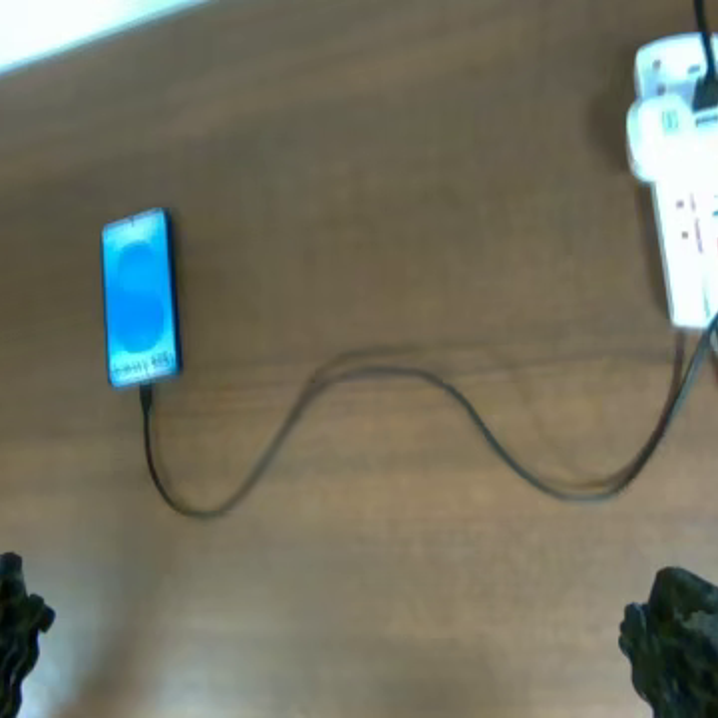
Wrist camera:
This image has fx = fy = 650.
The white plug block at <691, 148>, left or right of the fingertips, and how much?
right 22.4 cm
